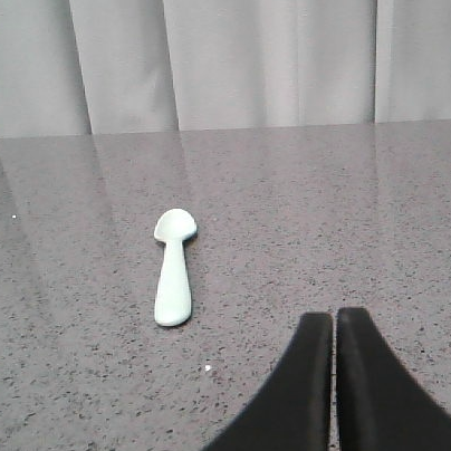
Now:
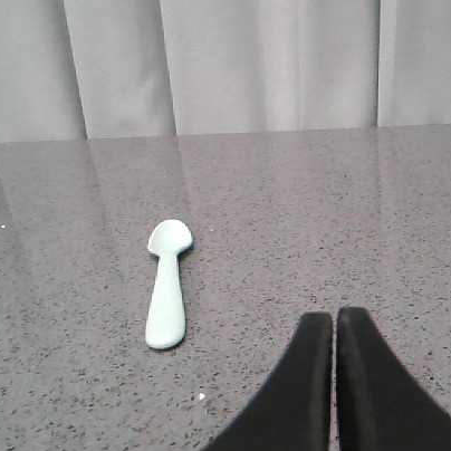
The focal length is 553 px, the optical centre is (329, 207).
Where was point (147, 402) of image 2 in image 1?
[157, 373]
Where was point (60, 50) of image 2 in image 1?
[66, 48]
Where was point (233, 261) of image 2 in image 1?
[236, 248]
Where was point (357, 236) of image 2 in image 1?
[354, 224]
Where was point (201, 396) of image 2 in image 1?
[207, 368]
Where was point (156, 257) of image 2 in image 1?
[163, 244]
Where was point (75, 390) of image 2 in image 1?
[89, 363]
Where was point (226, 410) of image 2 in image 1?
[230, 379]
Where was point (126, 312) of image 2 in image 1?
[135, 293]
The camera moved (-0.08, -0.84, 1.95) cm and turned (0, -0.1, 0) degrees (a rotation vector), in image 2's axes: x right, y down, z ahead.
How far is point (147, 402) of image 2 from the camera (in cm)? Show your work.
Match in image 1: (157, 373)
Lens distortion: small
With the camera's turn undone = (157, 373) rotated by (0, 0.1, 0) degrees = (158, 373)
Parallax in y = 373 − 402 = -29 px
Pixels from centre = 373 − 207 = 166 px
Depth = (focal length × move down − pixels from centre × move ahead) ÷ parallax = (553 × (-0.84) − 166 × 1.95) ÷ (-29) = (-464.52 − 323.7) ÷ (-29) = -788.22 ÷ (-29) = 27.2 cm
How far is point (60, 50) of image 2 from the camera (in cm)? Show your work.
Match in image 1: (66, 48)
Lens distortion: small
With the camera's turn undone = (66, 48) rotated by (0, 0.1, 0) degrees = (67, 48)
Parallax in x = 67 − 60 = 7 px, too small to triangulate
Depth ≈ 70.8 cm
